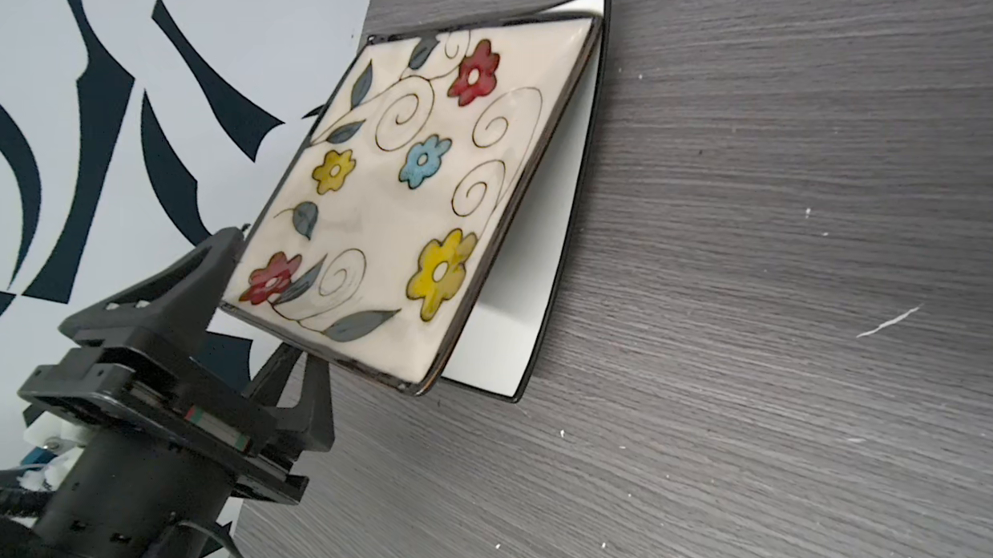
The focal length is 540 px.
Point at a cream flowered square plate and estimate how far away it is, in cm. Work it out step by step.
Location: (380, 228)
Edge pixels: (320, 355), (477, 21)
Size in pixels = √((477 - 320)² + (355 - 21)²) = 369 px
Physical size ≈ 21.6 cm
Depth = focal length × physical size / size in pixels = 540 × 21.6 / 369 = 31.6 cm
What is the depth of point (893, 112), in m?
0.23
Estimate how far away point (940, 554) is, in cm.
19.7
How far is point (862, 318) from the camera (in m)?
0.22
